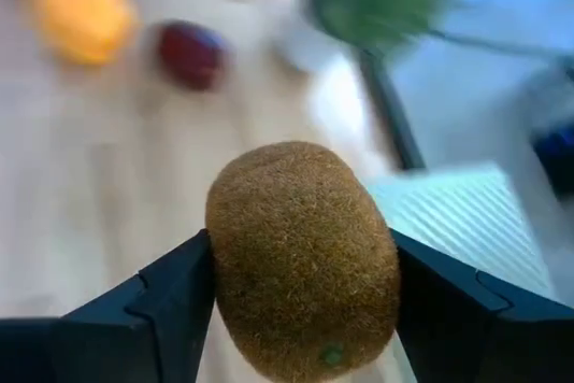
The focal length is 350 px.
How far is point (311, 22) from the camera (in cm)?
42.1
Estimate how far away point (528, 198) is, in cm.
219.2
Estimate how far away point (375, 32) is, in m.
0.339
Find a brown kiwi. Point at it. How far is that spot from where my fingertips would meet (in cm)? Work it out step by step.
Where the fingertips would meet: pixel (305, 246), depth ~ 10.9 cm
Brown kiwi: pixel (303, 259), depth ~ 8.1 cm
Forward = object depth - fingertip depth = 8.1 - 10.9 = -2.8 cm
Right of the fingertips ~ -0.3 cm
Down from the fingertips ~ -0.2 cm
Distance = sqrt(forward**2 + right**2 + down**2) = sqrt((-2.8)**2 + (-0.3)**2 + (-0.2)**2) = 2.8 cm
